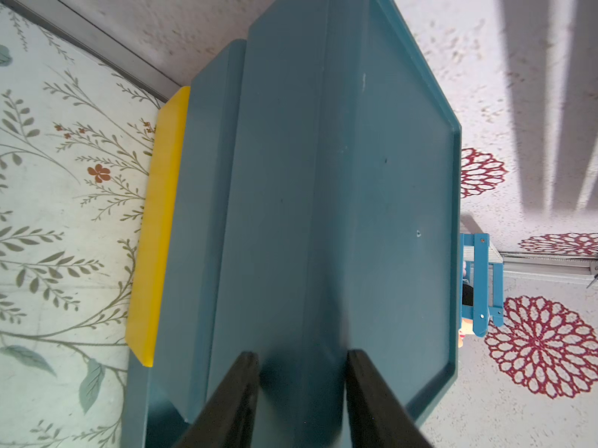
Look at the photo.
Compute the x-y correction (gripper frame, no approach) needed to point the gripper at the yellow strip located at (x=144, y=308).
left: 120 mm, down: 49 mm
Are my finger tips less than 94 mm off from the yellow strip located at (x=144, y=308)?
no
